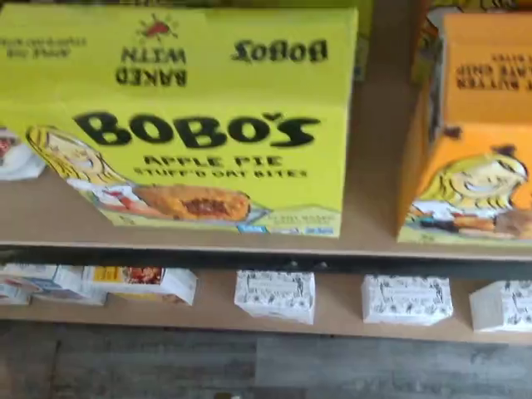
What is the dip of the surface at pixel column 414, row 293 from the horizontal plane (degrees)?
1
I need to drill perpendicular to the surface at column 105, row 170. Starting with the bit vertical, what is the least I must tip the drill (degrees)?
86
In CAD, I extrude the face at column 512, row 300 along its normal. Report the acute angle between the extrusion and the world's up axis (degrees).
2
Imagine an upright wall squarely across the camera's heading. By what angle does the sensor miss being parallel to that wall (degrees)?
70
